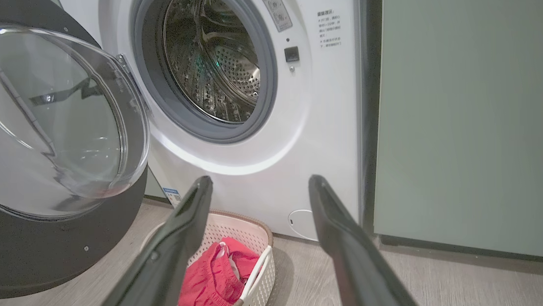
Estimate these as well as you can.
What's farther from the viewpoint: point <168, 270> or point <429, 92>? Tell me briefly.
Point <429, 92> is deeper.
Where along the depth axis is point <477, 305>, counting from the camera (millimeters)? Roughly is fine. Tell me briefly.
Roughly 462 millimeters.
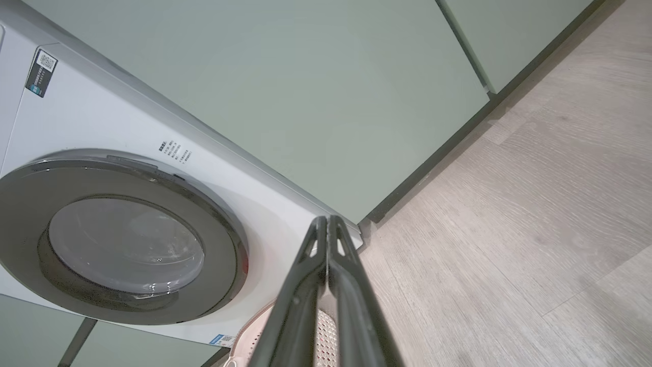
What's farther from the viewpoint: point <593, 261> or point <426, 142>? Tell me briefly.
Point <426, 142> is deeper.
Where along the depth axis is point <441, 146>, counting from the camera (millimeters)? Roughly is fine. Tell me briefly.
Roughly 590 millimeters.
